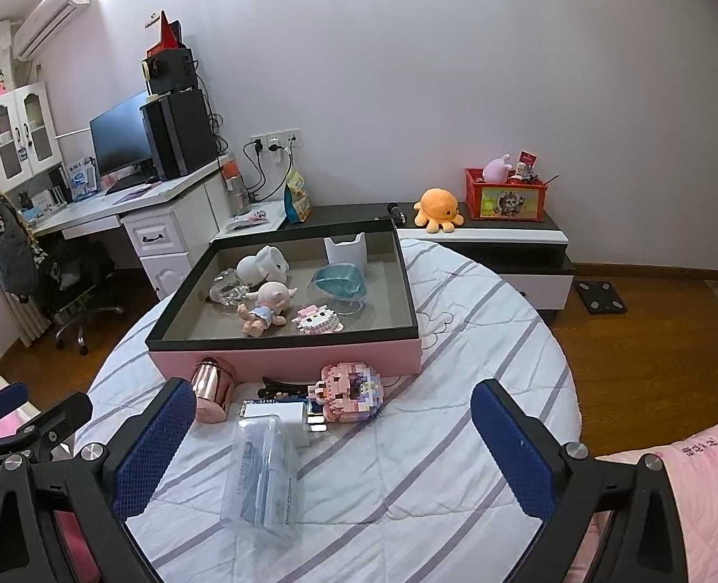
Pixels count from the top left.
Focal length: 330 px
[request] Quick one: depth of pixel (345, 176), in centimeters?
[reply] 145.6 centimeters.
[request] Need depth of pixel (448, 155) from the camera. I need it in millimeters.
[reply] 1340 millimeters.
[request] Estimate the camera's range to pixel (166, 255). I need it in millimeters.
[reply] 1181 millimeters.
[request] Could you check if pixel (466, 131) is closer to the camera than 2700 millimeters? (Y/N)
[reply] Y.
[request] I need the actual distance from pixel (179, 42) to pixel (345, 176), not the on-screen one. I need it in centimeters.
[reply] 102.5 centimeters.
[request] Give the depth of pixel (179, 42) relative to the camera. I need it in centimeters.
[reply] 97.4 centimeters.
